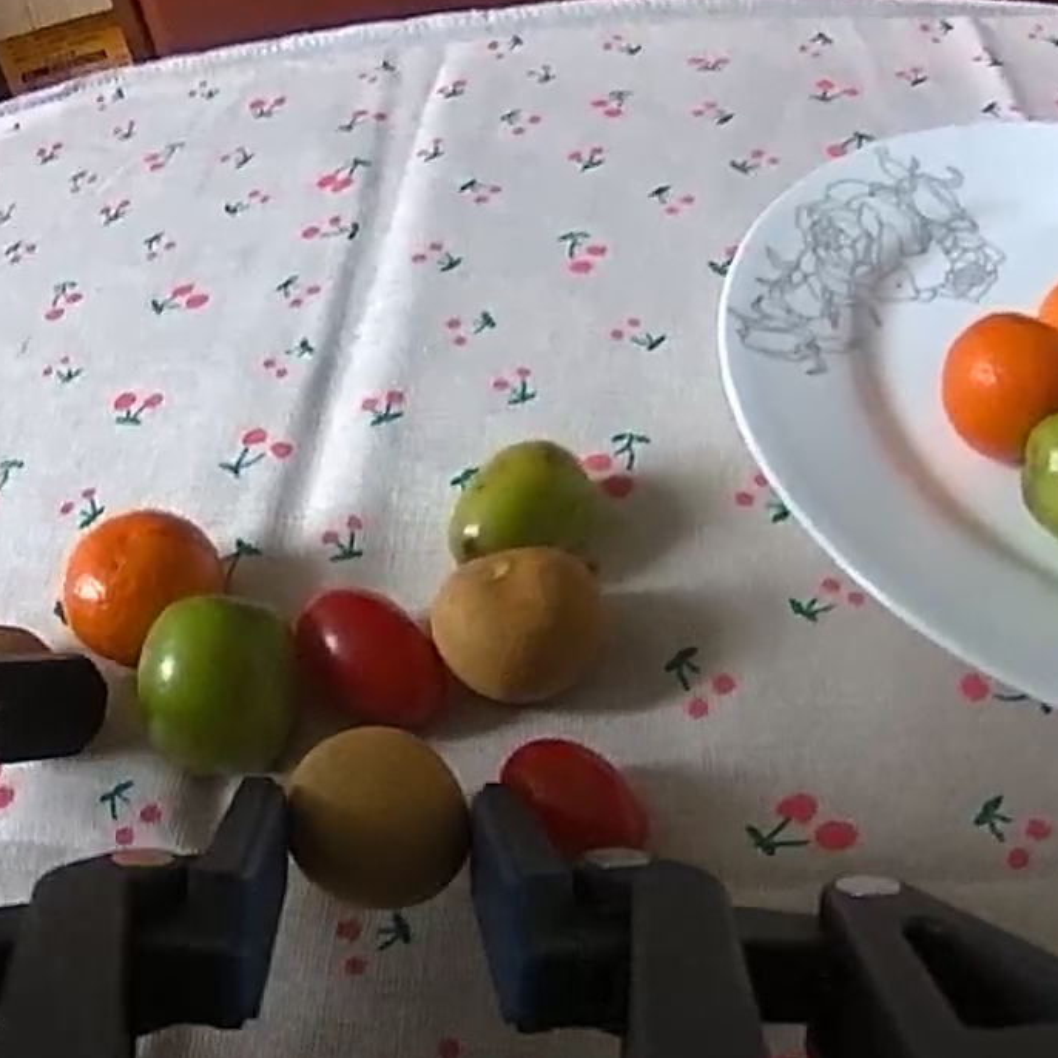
From one end to the other, the cherry tomato seen at <366, 653> is roughly 3.0 cm.
To fit around the cherry tomato seen at <366, 653>, the fingers should spread 2.0 cm.
The white plate sits 24.5 cm from the camera.
